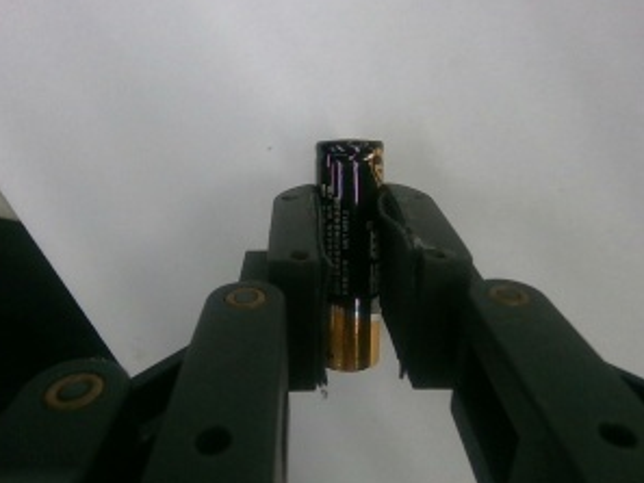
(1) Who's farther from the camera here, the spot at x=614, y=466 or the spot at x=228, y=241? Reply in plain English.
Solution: The spot at x=228, y=241, I'd say.
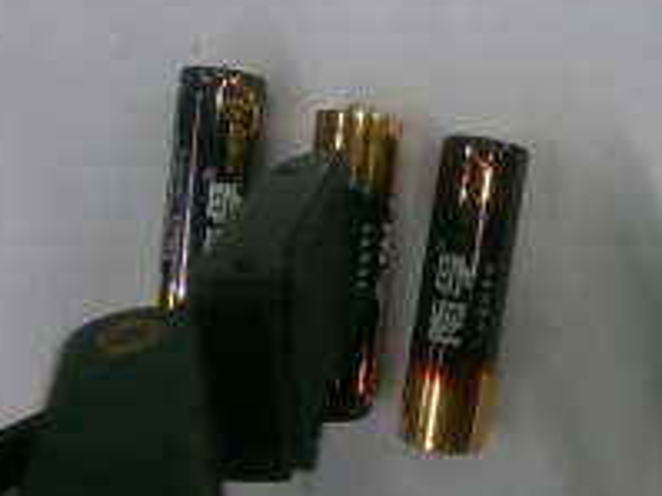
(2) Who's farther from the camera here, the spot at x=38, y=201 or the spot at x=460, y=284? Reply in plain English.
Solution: The spot at x=38, y=201, I'd say.
